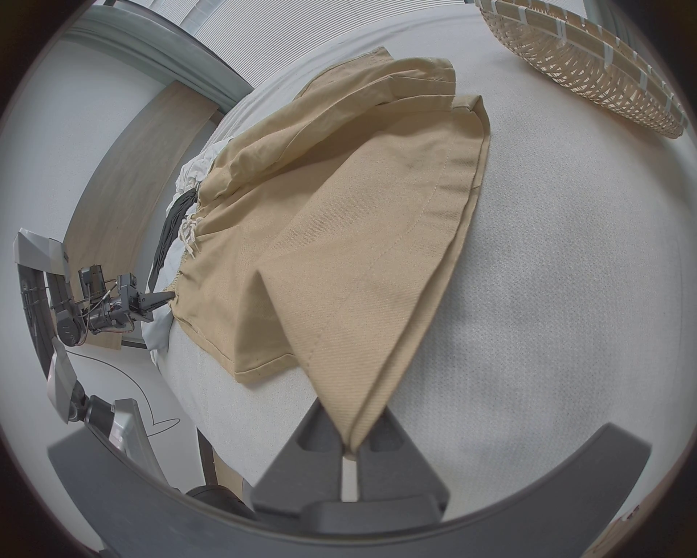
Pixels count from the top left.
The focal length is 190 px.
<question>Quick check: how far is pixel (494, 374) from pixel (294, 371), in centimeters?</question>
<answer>Just about 12.0 cm.</answer>
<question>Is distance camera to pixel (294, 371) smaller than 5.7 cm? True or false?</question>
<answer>false</answer>
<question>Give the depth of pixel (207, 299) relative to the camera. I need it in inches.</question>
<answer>Its depth is about 8.1 in.</answer>
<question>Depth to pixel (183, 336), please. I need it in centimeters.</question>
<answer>Its depth is about 25.0 cm.</answer>
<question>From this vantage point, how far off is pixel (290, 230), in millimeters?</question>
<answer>The depth is 104 mm.</answer>
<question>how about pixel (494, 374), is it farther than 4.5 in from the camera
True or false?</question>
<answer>false</answer>
